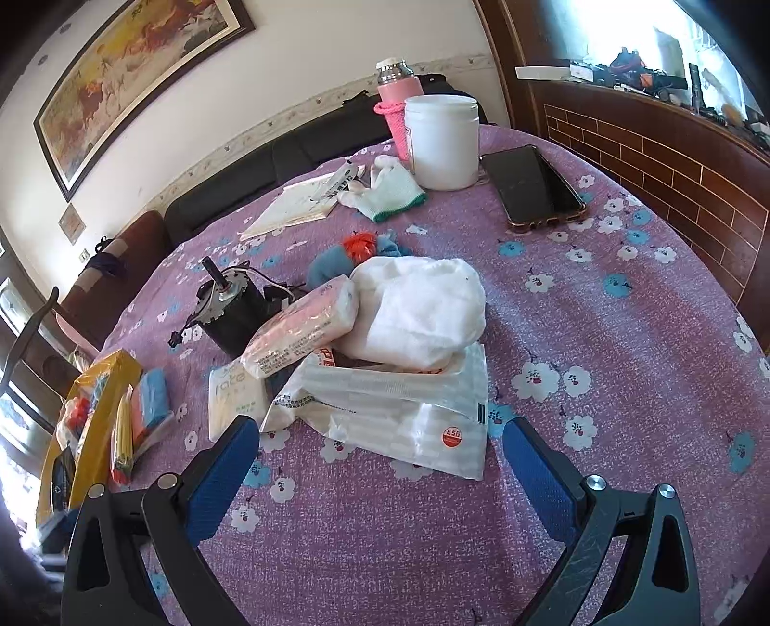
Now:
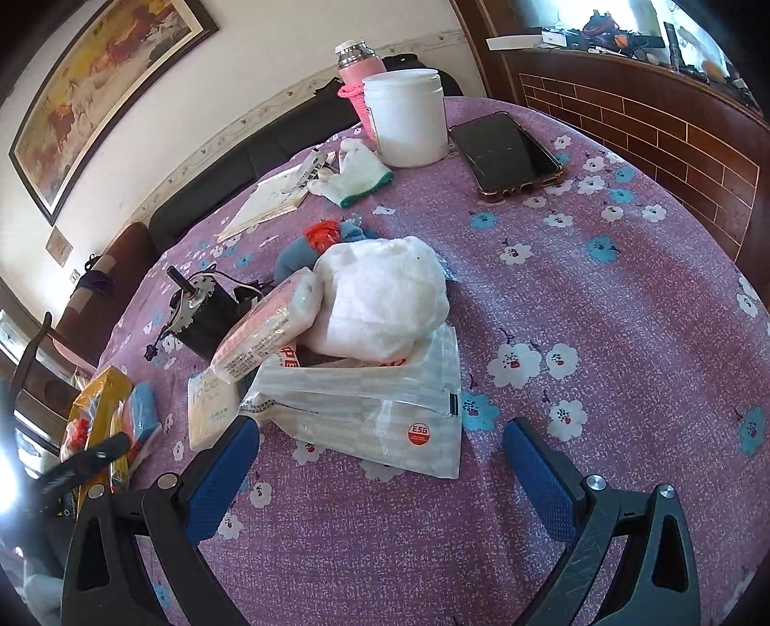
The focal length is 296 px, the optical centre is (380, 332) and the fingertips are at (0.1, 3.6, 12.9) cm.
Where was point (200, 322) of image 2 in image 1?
[231, 316]
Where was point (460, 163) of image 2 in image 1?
[489, 191]
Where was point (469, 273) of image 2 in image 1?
[497, 296]
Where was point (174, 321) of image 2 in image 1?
[202, 312]
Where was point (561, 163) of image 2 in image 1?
[584, 201]
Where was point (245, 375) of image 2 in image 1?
[275, 372]
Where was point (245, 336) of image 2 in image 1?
[283, 333]
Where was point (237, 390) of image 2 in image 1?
[264, 386]
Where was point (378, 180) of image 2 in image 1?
[412, 200]
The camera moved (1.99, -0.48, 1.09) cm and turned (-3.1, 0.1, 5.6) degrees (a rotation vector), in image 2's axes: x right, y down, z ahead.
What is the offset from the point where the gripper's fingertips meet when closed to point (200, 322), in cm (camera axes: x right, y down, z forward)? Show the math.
Same point in image 1: (231, 316)
Lens distortion: too large to triangulate
Depth by eye ≈ 19.0 cm
Right of the camera ≈ -13.3 cm
Down from the camera ≈ -0.7 cm
From the fingertips = (right, down, depth) - fingertips = (-13.3, -0.7, 19.0) - (0.1, 3.6, 12.9) = (-13.4, -4.3, 6.1) cm
Between the fingers? no
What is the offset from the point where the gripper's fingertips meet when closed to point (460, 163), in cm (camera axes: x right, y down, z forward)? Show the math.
Same point in image 1: (489, 191)
Lens distortion: too large to triangulate
Depth by eye ≈ 25.8 cm
Right of the camera ≈ 8.1 cm
Down from the camera ≈ -17.2 cm
From the fingertips = (right, down, depth) - fingertips = (8.1, -17.2, 25.8) - (0.1, 3.6, 12.9) = (8.0, -20.8, 12.9) cm
Between the fingers? no
